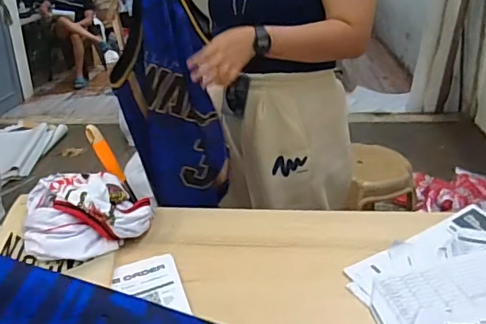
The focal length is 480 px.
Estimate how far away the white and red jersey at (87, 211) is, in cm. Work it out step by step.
Endpoints: (25, 216), (153, 216)
True size: about 23.8 cm
Apparent size = 153 - 25 = 128 px
Distance from the camera = focal length * true size / apparent size = 480 * 23.8 / 128 = 89.2 cm
